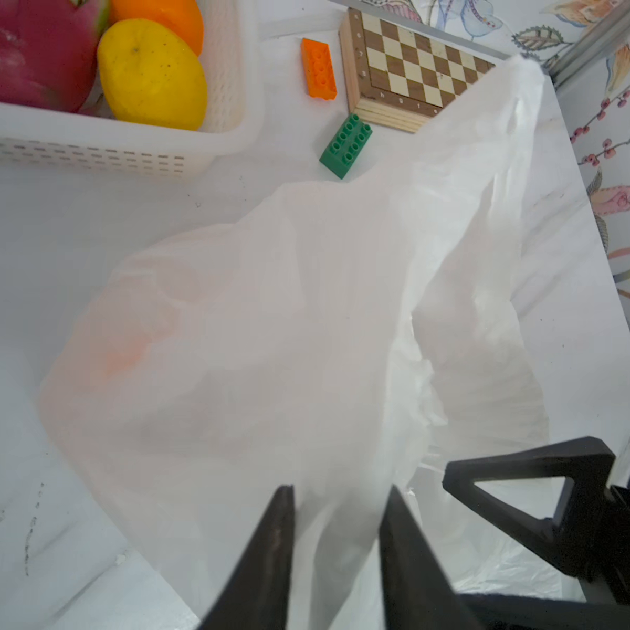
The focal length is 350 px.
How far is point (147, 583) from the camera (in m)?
0.239
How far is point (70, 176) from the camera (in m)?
0.278
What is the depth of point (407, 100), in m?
0.418
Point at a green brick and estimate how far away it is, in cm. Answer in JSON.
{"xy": [345, 145], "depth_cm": 37.9}
